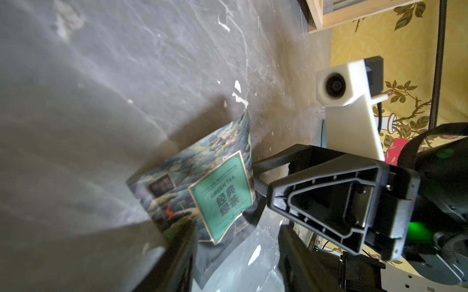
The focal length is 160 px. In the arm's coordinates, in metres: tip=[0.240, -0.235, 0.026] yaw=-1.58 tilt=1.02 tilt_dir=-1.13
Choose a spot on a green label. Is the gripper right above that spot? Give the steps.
Green label: pixel (220, 199)
Going straight down, the gripper lands at: (209, 222)
Offset right in the image ≈ 0.009 m
Offset up in the image ≈ 0.012 m
Image right, in the arm's axes = (cos(yaw), sin(yaw)) = (cos(-1.58), sin(-1.58)) = (-0.009, -1.000)
Image up, in the arm's axes = (-sin(yaw), cos(yaw)) = (1.000, -0.009)
Move = offset right * image right + offset up * image up = 0.009 * (-0.009, -1.000) + 0.012 * (1.000, -0.009) = (0.012, -0.009) m
Goal = tip + move = (0.240, -0.235) + (0.012, -0.009) = (0.252, -0.244) m
Length of the move = sqrt(0.012^2 + (-0.009)^2) = 0.015 m
Lined up (within 0.02 m)? 0.015 < 0.02, so yes
